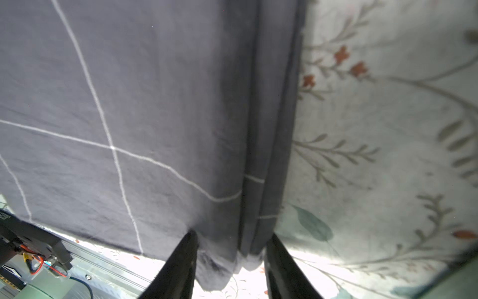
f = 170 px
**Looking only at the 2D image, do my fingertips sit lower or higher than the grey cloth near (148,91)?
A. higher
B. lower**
B

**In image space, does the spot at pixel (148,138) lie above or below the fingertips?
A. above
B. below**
A

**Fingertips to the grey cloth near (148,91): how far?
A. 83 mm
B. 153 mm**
A

